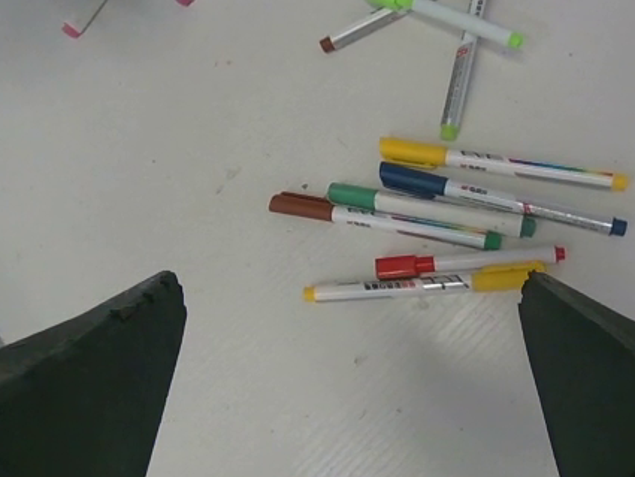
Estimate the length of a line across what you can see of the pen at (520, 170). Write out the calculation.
True size ≈ 14.0 cm
Opposite edges: (380, 148), (627, 187)
Size in the image = √((627 - 380)² + (187 - 148)²) = 250 px
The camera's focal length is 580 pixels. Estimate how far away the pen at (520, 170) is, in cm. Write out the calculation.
Distance = focal length · true size / size in the image = 580 · 14.0 / 250 = 32.5 cm
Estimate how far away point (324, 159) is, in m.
0.371
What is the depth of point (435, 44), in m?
0.367
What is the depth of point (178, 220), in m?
0.391
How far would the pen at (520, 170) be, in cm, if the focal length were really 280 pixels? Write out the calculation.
Distance = focal length · true size / size in the image = 280 · 14.0 / 250 = 15.7 cm
